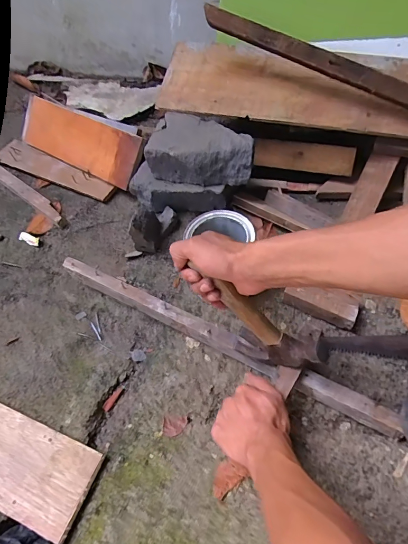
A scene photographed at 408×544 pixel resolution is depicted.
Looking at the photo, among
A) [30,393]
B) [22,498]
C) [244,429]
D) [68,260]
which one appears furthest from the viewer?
[68,260]

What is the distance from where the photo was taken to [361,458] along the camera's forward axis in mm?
505

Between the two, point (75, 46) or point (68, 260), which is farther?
point (75, 46)

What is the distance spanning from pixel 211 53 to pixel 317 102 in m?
0.239

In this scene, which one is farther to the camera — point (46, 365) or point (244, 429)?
point (46, 365)

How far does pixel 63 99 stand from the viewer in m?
1.002

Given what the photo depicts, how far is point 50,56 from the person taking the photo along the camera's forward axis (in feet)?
3.475

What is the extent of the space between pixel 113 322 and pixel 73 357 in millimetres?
87

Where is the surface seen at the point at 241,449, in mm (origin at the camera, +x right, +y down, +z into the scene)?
(44, 207, 436)

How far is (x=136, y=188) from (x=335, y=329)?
0.458 metres

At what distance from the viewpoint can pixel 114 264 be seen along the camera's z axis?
0.708 meters

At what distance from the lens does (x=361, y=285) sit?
0.316 m

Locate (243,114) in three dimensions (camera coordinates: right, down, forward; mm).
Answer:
(75, -295, 696)

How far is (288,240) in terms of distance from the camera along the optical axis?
1.166 ft

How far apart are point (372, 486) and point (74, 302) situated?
0.543m

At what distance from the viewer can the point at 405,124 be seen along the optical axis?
0.637m

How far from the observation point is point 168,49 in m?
0.982

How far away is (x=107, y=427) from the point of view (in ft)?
1.888

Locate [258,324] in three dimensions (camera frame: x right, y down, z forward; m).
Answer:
(0.068, 0.066, 0.471)

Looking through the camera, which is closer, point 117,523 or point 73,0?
point 117,523

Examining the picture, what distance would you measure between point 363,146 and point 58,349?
0.662 metres

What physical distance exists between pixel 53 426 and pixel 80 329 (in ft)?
0.534

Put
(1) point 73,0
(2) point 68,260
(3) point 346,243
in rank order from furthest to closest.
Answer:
(1) point 73,0 → (2) point 68,260 → (3) point 346,243
